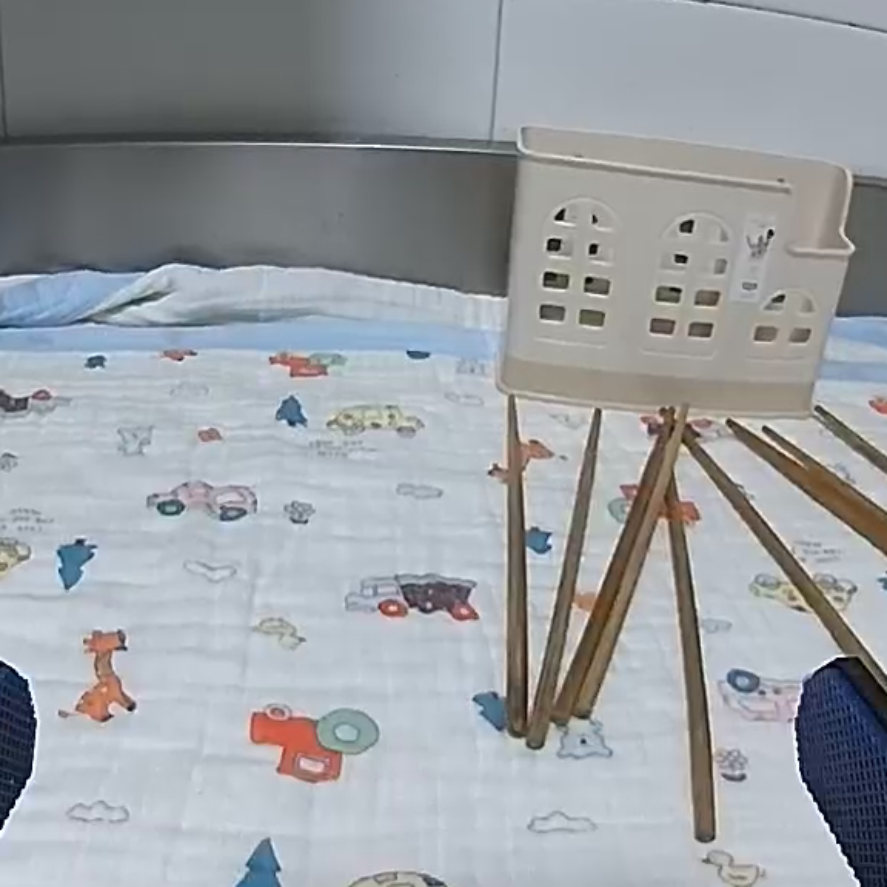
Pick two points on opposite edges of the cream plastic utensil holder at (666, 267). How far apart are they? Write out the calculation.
Actual span ~ 15.3 cm
Opposite edges: (667, 404), (690, 144)
Span in the image = sqrt((690 - 667)**2 + (404 - 144)**2) = 261 px
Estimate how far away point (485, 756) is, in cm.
31.9
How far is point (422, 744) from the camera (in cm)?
32.3
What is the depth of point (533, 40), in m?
0.582
